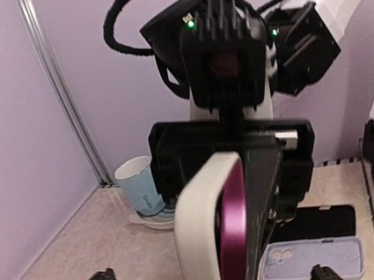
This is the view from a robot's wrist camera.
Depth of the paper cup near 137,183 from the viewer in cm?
About 60.5 cm.
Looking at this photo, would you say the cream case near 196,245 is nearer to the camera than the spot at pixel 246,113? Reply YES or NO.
YES.
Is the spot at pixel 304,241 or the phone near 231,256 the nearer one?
The phone near 231,256.
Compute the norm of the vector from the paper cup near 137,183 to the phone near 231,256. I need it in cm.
About 53.9 cm.
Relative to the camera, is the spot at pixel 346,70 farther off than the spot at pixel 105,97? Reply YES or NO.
NO.
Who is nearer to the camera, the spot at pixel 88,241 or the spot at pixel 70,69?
The spot at pixel 88,241.
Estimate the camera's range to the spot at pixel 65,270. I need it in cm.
About 59.3 cm.
